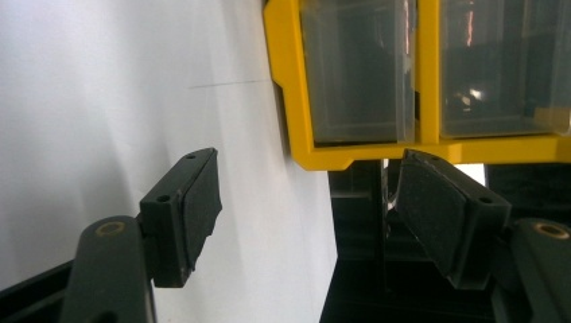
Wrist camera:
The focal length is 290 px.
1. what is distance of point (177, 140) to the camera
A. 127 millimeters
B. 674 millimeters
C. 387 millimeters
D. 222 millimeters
A. 127 millimeters
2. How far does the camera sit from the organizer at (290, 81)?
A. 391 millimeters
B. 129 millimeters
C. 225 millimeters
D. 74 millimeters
C. 225 millimeters
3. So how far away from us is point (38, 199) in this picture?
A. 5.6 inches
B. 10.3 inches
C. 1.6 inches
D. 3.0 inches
D. 3.0 inches
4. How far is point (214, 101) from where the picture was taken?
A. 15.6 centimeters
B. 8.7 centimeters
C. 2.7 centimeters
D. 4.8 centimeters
A. 15.6 centimeters
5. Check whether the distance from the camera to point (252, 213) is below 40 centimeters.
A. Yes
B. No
A. Yes
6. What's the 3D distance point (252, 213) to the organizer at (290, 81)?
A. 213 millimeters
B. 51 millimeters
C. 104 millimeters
C. 104 millimeters
